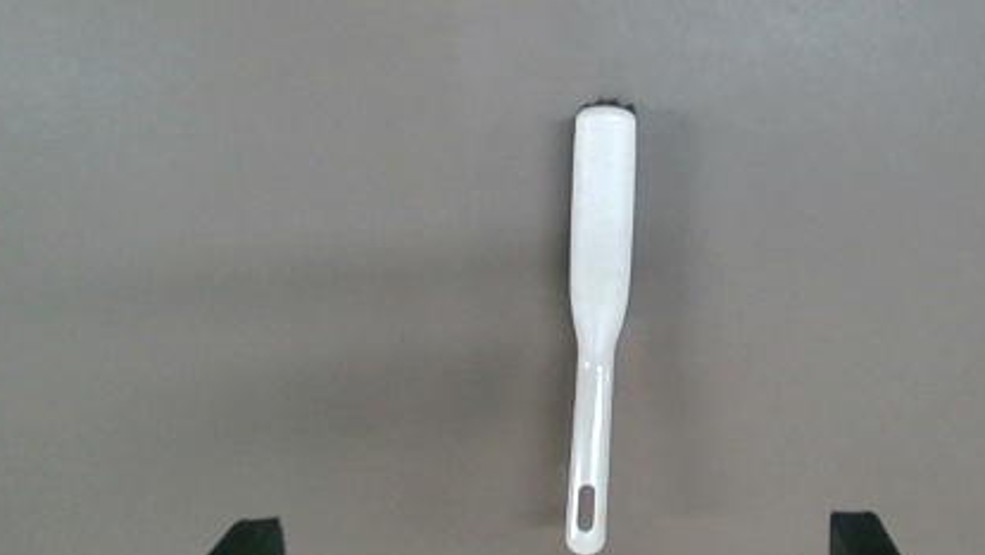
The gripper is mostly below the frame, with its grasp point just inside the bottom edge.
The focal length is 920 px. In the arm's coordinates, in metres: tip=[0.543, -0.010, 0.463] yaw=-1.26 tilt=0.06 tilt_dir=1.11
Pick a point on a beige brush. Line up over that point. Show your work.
Beige brush: at (600, 263)
Spot straight below the gripper: (623, 237)
Error right in the picture ≈ -0.014 m
Error up in the picture ≈ -0.015 m
Picture right, in the arm's axes = (cos(yaw), sin(yaw)) = (cos(-1.26), sin(-1.26)) = (0.306, -0.952)
Picture up, in the arm's axes = (-sin(yaw), cos(yaw)) = (0.952, 0.306)
Move = error right * picture right + error up * picture up = -0.014 * (0.306, -0.952) + (-0.015) * (0.952, 0.306) = (-0.019, 0.009) m
Target = tip + move = (0.543, -0.010) + (-0.019, 0.009) = (0.524, -0.001) m
Distance to move = sqrt((-0.019)^2 + 0.009^2) = 0.021 m
Already lined up (within 0.02 m)? 0.021 >= 0.02, so no
